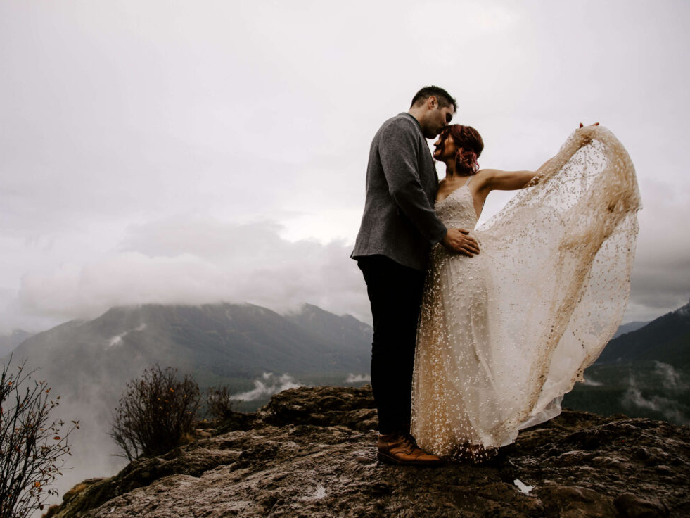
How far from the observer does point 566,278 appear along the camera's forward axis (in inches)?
112

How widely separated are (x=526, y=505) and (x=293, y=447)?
2.27 m

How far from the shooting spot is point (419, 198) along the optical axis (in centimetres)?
275

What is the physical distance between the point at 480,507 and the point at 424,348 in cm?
107

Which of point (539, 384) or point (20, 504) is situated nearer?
point (539, 384)

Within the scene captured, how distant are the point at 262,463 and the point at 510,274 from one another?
261 centimetres

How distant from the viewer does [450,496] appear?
2258 millimetres

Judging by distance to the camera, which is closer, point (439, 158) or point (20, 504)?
point (439, 158)

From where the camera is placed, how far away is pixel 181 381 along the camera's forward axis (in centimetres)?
1324

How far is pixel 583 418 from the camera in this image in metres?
4.57

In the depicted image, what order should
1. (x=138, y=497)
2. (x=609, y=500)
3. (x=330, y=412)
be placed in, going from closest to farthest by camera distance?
1. (x=609, y=500)
2. (x=138, y=497)
3. (x=330, y=412)

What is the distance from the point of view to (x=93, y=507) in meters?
3.73

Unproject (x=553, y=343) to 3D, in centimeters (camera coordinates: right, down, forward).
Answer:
(140, 57, 272)

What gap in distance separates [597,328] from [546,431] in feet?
4.35

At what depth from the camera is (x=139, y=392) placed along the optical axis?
11.1 meters

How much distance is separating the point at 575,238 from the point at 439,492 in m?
1.94

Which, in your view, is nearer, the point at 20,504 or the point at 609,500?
the point at 609,500

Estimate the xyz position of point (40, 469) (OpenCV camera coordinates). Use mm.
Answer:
(-3184, 2201, 4243)

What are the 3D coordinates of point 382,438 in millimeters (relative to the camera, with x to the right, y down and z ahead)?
(271, 1273, 2885)

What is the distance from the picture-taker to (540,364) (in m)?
2.67

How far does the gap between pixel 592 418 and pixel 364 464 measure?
312cm

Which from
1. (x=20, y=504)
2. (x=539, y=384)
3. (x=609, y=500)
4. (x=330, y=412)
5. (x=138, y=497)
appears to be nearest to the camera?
(x=609, y=500)

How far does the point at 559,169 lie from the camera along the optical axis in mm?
3107
